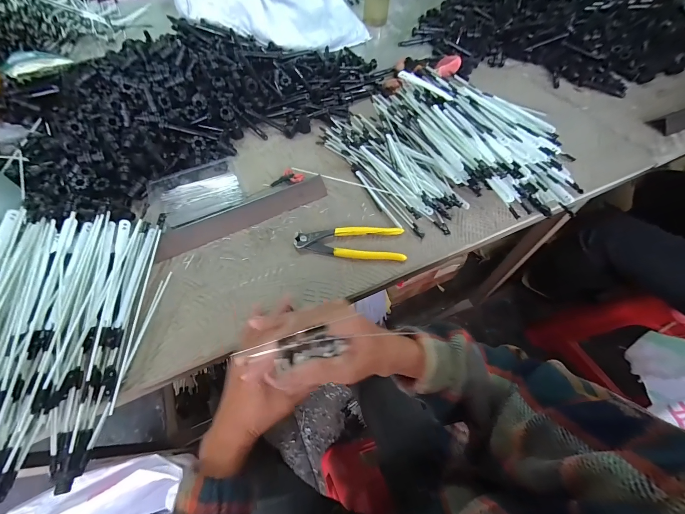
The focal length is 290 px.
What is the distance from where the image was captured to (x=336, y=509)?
475 mm

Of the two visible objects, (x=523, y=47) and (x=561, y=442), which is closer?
(x=561, y=442)

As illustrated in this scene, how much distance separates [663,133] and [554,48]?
12.95 inches

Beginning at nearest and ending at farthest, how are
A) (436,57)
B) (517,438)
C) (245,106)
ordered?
1. (517,438)
2. (245,106)
3. (436,57)

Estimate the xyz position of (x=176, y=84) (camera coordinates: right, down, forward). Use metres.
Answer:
(-0.299, -0.313, 0.520)

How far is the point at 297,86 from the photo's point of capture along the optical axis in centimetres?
64.2

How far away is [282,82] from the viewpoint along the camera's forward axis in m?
0.620

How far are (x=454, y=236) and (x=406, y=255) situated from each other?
0.294 ft

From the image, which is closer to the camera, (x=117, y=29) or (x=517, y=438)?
(x=517, y=438)

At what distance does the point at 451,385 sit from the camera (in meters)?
0.282

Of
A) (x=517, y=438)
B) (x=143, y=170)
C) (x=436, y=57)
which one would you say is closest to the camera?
(x=517, y=438)

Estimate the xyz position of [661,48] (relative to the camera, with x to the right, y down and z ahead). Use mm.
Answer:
(874, -570, 786)

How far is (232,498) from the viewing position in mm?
237

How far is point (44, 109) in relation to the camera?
0.590 meters

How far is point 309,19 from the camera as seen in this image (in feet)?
2.354

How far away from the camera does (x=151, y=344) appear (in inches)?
14.14

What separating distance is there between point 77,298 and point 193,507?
26.0 cm

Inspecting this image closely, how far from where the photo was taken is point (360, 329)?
226 millimetres

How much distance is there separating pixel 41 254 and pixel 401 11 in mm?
1190

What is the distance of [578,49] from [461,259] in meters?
0.692

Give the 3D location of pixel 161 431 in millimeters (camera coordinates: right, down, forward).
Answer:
(-661, 640, 1055)

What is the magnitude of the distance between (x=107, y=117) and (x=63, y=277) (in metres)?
0.322

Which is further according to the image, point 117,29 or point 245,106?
point 117,29
